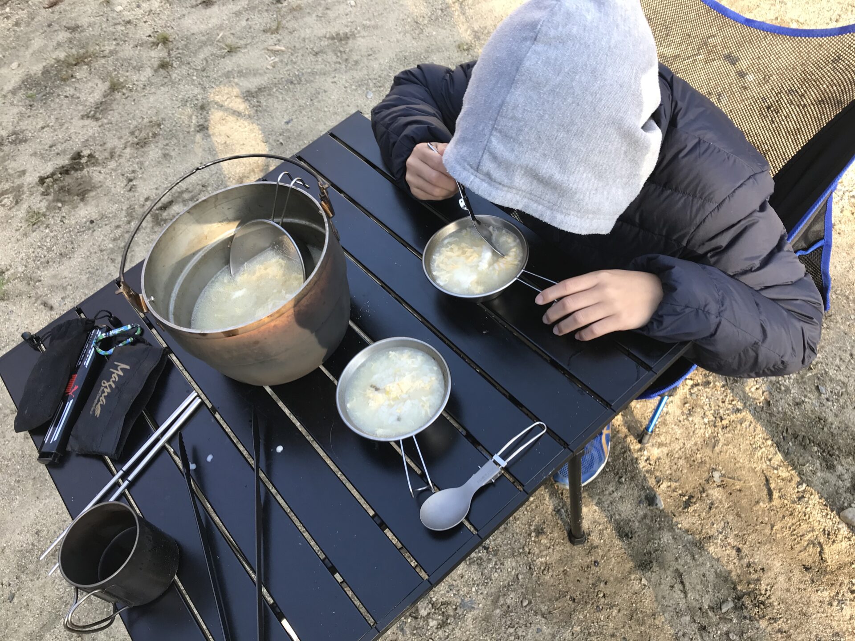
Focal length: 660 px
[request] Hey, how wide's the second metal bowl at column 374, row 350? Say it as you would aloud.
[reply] Twelve centimetres.
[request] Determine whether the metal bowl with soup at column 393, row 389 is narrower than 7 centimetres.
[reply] No.
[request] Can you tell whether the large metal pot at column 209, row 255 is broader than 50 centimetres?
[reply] No.
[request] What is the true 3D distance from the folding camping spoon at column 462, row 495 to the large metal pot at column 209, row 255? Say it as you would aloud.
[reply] Thirty-seven centimetres.
